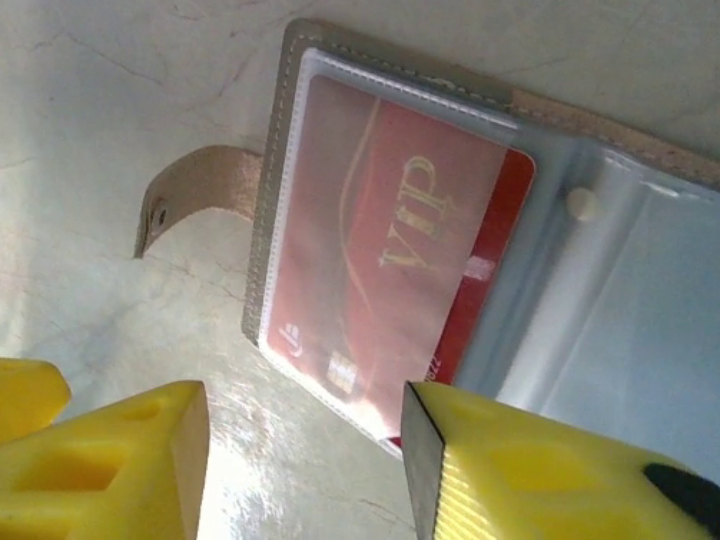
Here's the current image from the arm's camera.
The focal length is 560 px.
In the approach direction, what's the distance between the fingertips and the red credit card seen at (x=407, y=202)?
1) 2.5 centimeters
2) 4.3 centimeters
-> 2)
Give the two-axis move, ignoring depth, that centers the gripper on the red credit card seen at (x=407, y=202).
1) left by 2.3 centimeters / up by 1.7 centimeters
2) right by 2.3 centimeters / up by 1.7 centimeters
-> 2)
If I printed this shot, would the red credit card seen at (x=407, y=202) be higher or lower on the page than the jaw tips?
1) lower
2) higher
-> 2)
